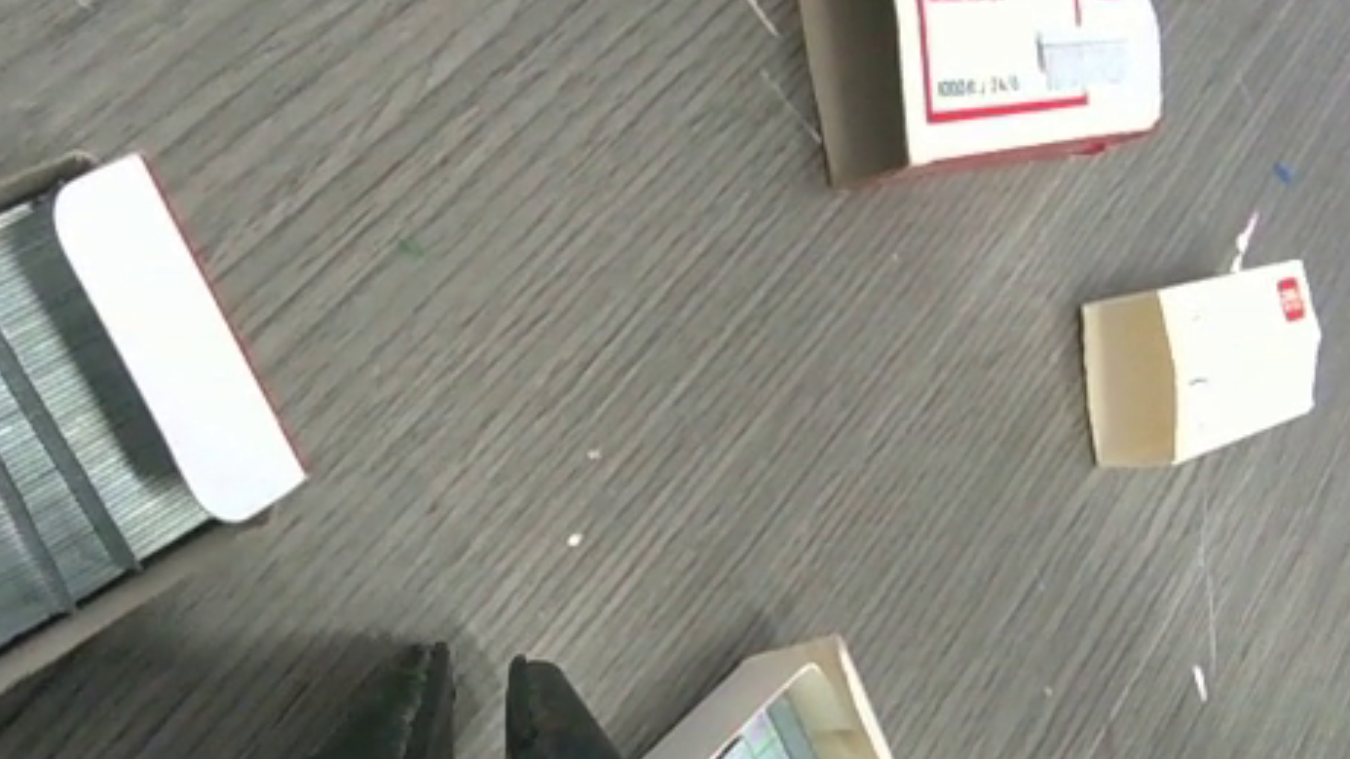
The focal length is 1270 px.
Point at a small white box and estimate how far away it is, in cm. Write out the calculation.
Pixel: (1202, 348)
Opposite edges: (1185, 283), (1220, 446)
Size in the image = √((1220 − 1185)² + (446 − 283)²) = 167 px
Real size ≈ 3.1 cm
Distance from the camera = focal length × real size / size in the image = 1270 × 3.1 / 167 = 23.6 cm
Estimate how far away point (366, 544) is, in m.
0.148
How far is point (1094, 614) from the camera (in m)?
0.234
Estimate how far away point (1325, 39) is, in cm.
28.8
